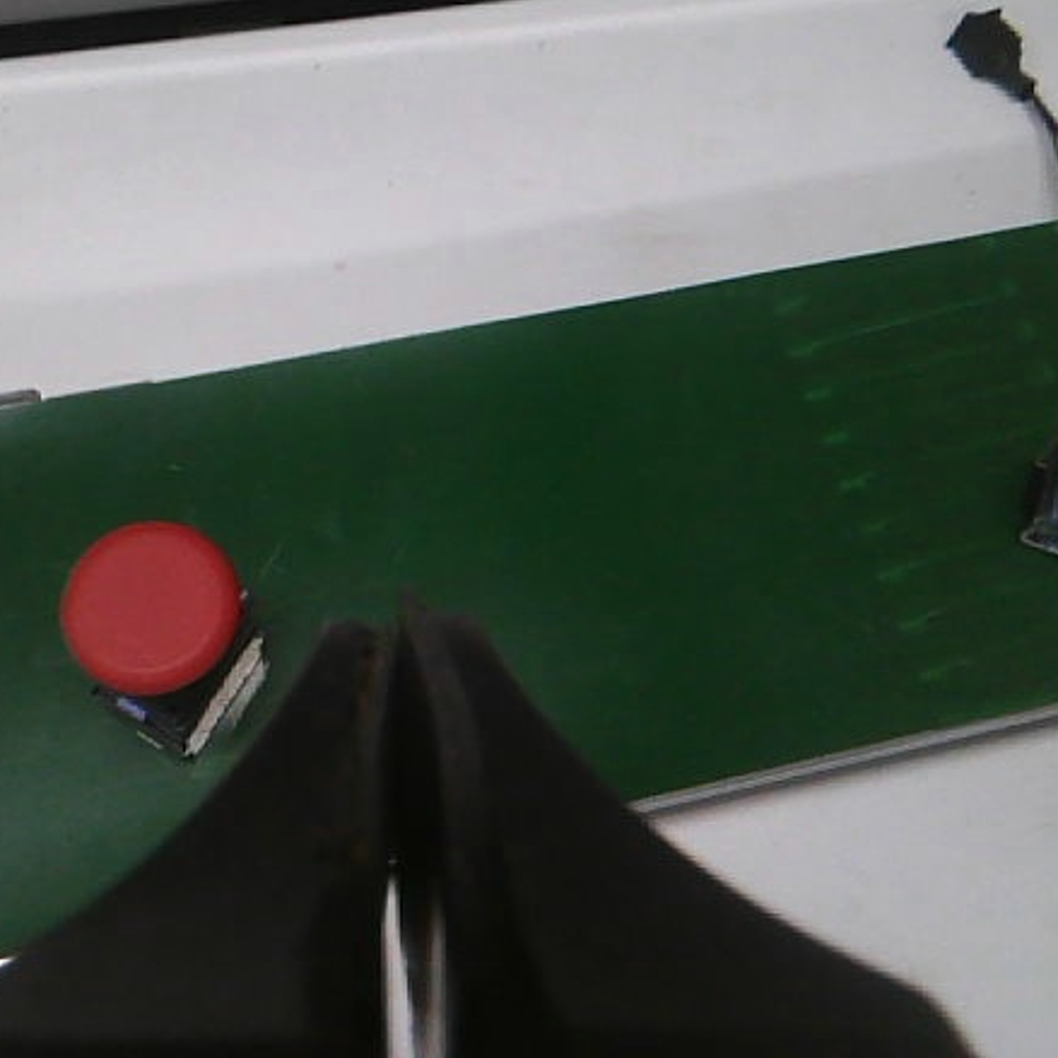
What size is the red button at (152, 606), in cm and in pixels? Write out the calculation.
Real size ≈ 3.9 cm
Edges: (87, 671), (214, 545)
Size in the image = √((214 - 87)² + (671 - 545)²) = 179 px
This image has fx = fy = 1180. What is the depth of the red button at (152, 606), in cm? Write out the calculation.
Distance from the camera = focal length · real size / size in the image = 1180 · 3.9 / 179 = 25.7 cm
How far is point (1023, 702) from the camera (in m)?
0.328
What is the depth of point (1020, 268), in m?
0.382
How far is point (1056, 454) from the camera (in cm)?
34.2
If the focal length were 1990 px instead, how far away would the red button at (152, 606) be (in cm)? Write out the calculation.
Distance from the camera = focal length · real size / size in the image = 1990 · 3.9 / 179 = 43.4 cm
